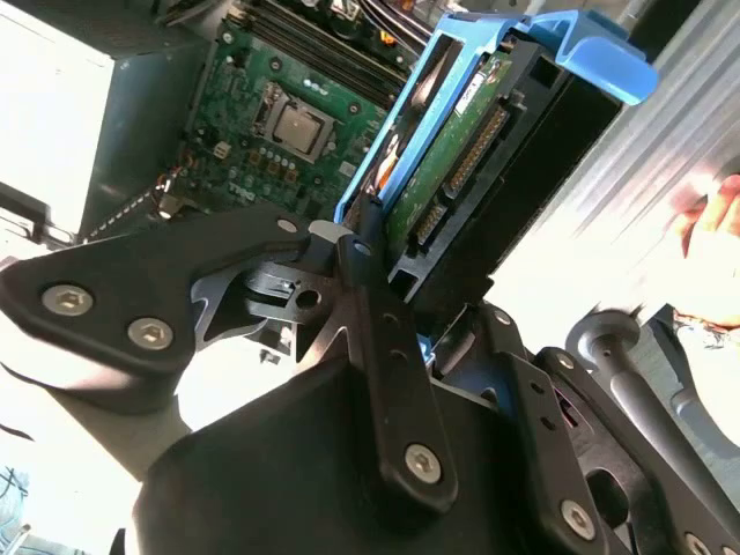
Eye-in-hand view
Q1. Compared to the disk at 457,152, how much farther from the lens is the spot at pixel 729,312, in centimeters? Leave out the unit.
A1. 33.0

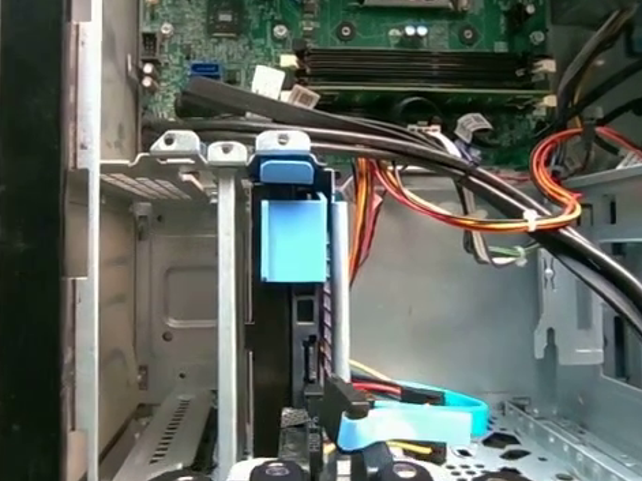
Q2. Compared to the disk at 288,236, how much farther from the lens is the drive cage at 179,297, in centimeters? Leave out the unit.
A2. 14.8

